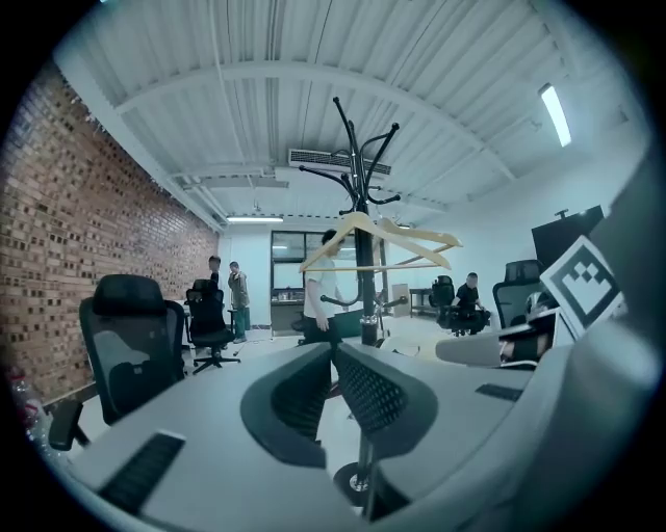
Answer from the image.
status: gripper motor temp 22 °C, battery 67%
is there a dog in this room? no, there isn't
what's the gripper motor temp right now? 22 °C
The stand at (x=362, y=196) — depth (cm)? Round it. ~61 cm
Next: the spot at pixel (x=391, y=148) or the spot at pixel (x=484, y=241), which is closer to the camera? the spot at pixel (x=391, y=148)
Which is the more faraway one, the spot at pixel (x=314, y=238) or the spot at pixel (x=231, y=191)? the spot at pixel (x=314, y=238)
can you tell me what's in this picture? it's a wide fisheye view of an office with a black coat rack holding wooden hangers, some mesh office chairs, a brick wall on the left and a few people in the background.
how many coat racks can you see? just one
